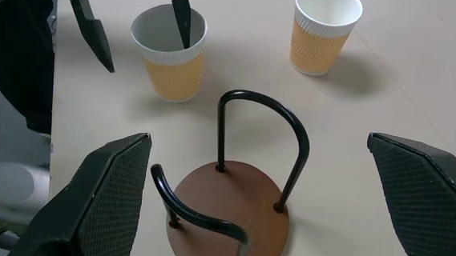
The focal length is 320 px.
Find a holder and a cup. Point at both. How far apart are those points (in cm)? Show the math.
Holder: pixel (223, 202), depth ≈ 27.7 cm
Cup: pixel (328, 11), depth ≈ 36.3 cm
Difference in the image plane ≈ 22.8 cm
Depth difference = 36.3 - 27.7 = 8.6 cm
Straight-line distance = √(difference in the image plane² + depth difference²) = √(22.8² + 8.6²) = 24.4 cm
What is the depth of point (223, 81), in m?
0.374
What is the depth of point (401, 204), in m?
0.086
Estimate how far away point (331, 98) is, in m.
0.364
